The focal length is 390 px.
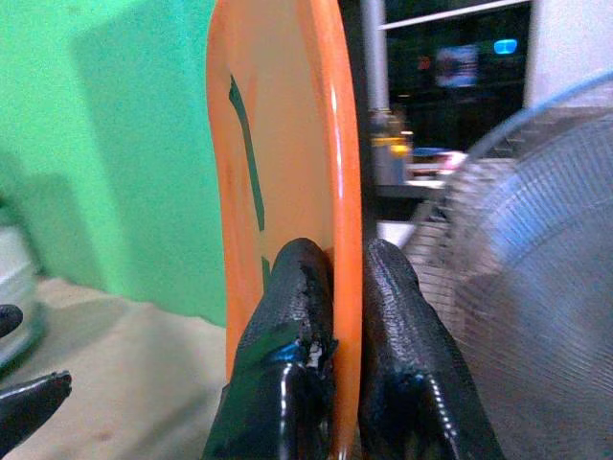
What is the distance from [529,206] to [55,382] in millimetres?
289

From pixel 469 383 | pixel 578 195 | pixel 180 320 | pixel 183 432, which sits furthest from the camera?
pixel 180 320

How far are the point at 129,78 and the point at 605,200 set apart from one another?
423 millimetres

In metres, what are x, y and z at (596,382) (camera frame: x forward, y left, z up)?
(0.249, -0.187, -0.102)

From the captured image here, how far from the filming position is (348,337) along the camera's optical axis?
0.213 feet

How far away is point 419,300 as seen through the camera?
0.069 m

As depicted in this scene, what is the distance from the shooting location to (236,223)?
22.6 centimetres

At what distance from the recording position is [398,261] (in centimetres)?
7.8

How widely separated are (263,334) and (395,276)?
0.027 metres

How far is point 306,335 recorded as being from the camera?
60 millimetres

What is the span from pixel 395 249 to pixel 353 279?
0.066ft

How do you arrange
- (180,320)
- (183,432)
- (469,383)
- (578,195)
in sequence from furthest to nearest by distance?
(180,320) → (183,432) → (578,195) → (469,383)

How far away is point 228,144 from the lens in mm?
212

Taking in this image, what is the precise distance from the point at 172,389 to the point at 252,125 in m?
0.322

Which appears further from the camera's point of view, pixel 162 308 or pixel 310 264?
pixel 162 308

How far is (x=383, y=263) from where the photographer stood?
76mm

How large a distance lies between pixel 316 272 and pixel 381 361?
0.021 metres

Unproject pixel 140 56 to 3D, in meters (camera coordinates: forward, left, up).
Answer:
(0.381, 0.164, 0.167)

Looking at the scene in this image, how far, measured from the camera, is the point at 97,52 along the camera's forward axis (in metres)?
0.412

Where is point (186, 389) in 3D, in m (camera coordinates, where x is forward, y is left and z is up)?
(0.381, 0.118, -0.162)

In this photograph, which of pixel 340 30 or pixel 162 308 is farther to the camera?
pixel 162 308

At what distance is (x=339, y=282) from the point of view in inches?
2.59

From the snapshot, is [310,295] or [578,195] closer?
[310,295]
